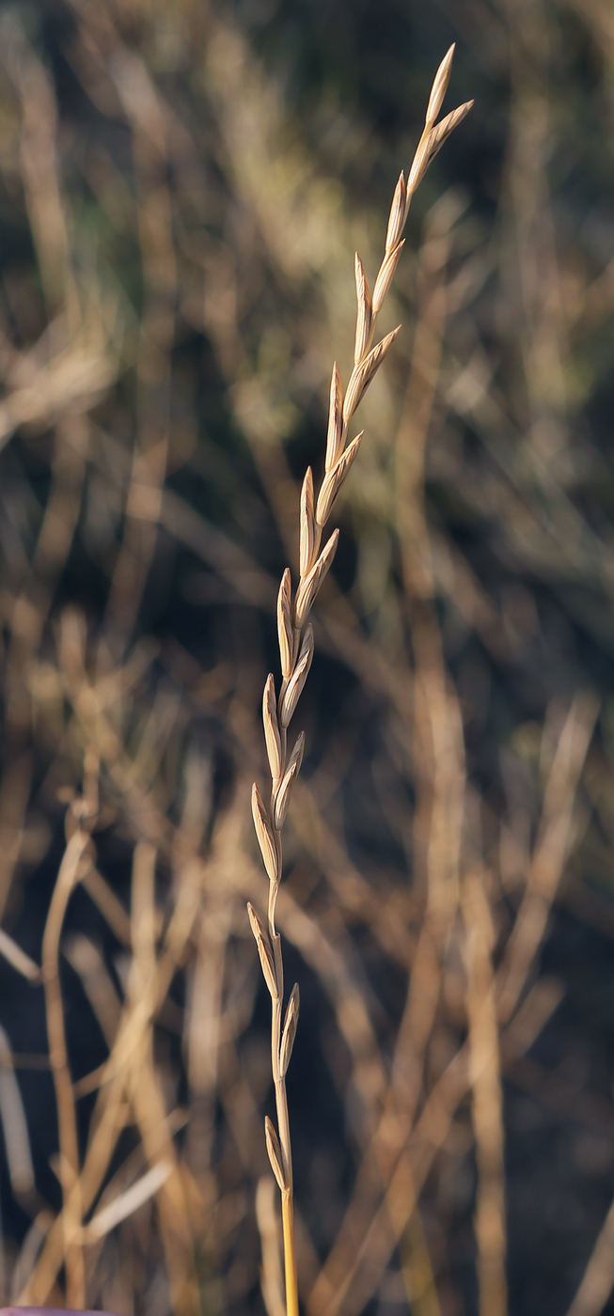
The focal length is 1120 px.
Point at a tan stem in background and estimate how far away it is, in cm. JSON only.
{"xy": [62, 1066], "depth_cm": 17.4}
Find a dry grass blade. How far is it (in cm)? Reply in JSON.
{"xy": [128, 1201], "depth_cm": 18.8}
